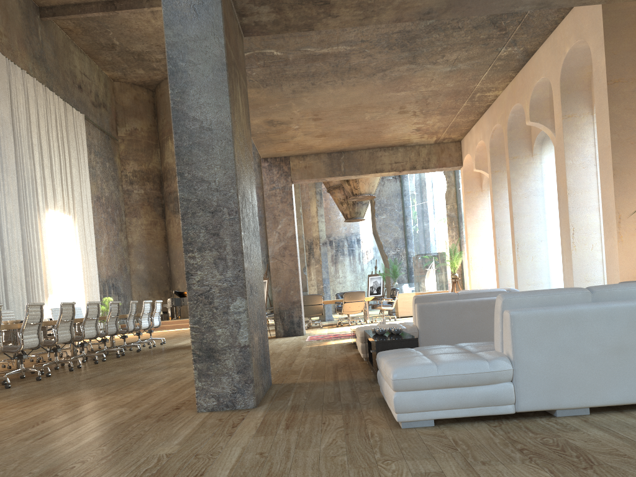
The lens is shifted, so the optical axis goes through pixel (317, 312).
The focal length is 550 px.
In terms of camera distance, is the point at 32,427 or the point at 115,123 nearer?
the point at 32,427

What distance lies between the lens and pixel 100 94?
2372 cm

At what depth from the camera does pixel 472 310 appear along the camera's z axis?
6.32 metres

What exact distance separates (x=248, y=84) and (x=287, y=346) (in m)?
4.12

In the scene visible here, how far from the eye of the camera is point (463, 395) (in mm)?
3063

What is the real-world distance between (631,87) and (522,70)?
253 cm

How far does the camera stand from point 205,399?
13.4 ft

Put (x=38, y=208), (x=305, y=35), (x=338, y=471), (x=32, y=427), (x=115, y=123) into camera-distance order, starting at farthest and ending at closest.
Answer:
(x=115, y=123) → (x=38, y=208) → (x=305, y=35) → (x=32, y=427) → (x=338, y=471)

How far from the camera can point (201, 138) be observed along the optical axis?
13.2 ft

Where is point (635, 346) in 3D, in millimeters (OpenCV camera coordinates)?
(1771, 189, 3042)

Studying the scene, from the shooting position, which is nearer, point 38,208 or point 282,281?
point 282,281

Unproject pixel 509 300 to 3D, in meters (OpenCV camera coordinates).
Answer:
(1.11, -0.07, 3.17)

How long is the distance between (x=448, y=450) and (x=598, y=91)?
5012 millimetres

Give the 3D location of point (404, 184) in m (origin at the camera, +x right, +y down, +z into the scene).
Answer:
(4.33, -6.45, 27.48)

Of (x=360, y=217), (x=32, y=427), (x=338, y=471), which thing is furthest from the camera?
(x=360, y=217)

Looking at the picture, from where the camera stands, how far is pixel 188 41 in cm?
400

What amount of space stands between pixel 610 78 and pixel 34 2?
1982 cm

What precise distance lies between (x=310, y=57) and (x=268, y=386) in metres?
4.46

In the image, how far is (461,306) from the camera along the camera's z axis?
6.32m

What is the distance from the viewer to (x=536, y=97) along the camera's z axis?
7675 mm

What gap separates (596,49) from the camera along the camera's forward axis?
5803 mm

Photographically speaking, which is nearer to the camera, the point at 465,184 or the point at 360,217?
the point at 465,184

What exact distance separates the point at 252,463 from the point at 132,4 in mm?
20592
